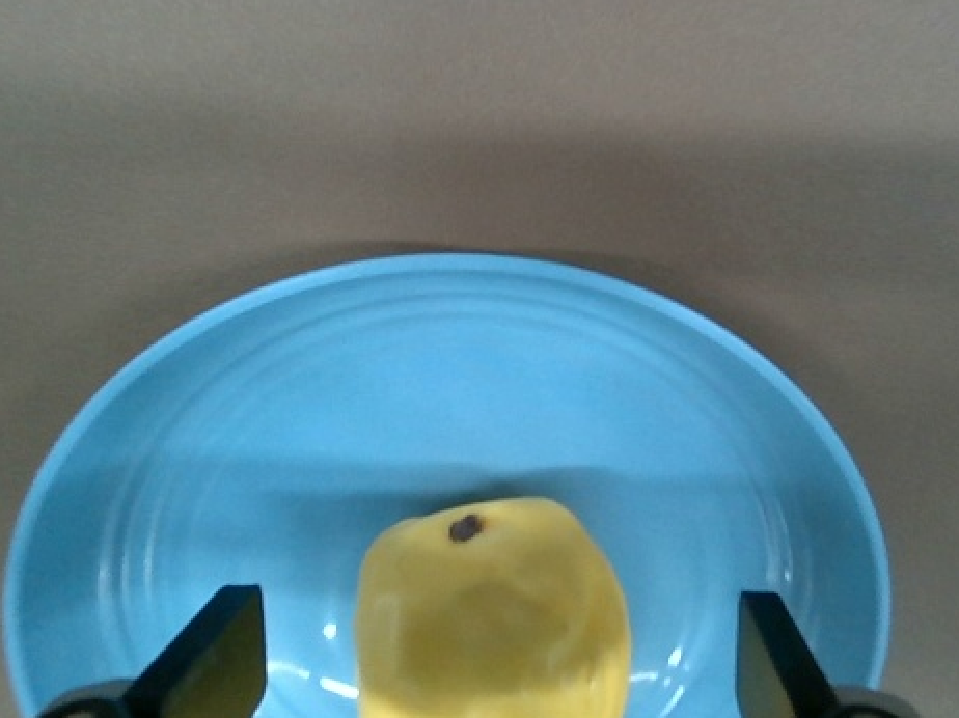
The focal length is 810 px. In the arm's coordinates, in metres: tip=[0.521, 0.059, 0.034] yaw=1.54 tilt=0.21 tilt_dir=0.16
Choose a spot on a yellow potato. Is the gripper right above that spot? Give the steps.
Yellow potato: pixel (490, 646)
Spot straight below the gripper: (508, 606)
Offset right in the image ~ -0.004 m
Offset up in the image ~ -0.001 m
Image right, in the arm's axes = (cos(yaw), sin(yaw)) = (cos(1.54), sin(1.54)) = (0.031, 1.000)
Image up, in the arm's axes = (-sin(yaw), cos(yaw)) = (-1.000, 0.031)
Move = offset right * image right + offset up * image up = -0.004 * (0.031, 1.000) + (-0.001) * (-1.000, 0.031) = (0.001, -0.004) m
Target = tip + move = (0.521, 0.059) + (0.001, -0.004) = (0.522, 0.055) m
Distance to move = sqrt(0.001**2 + (-0.004)**2) = 0.004 m
Lined up (within 0.02 m)? 0.004 < 0.02, so yes
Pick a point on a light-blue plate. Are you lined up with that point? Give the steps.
Light-blue plate: pixel (310, 416)
Spot straight below the gripper: (508, 606)
Offset right in the image ~ -0.045 m
Offset up in the image ~ 0.029 m
Image right, in the arm's axes = (cos(yaw), sin(yaw)) = (cos(1.54), sin(1.54)) = (0.031, 1.000)
Image up, in the arm's axes = (-sin(yaw), cos(yaw)) = (-1.000, 0.031)
Move = offset right * image right + offset up * image up = -0.045 * (0.031, 1.000) + 0.029 * (-1.000, 0.031) = (-0.030, -0.044) m
Target = tip + move = (0.521, 0.059) + (-0.030, -0.044) = (0.491, 0.015) m
Distance to move = sqrt((-0.030)**2 + (-0.044)**2) = 0.053 m
Lined up (within 0.02 m)? 0.053 >= 0.02, so no
